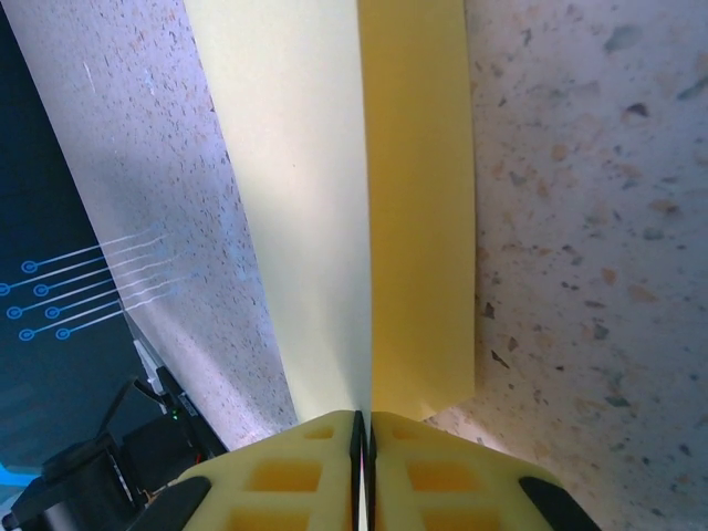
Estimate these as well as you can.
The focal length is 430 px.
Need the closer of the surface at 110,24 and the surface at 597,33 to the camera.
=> The surface at 597,33, by the look of it.
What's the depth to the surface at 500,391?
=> Maybe 8.5 cm.
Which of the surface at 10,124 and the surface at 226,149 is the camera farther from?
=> The surface at 10,124 is the more distant one.
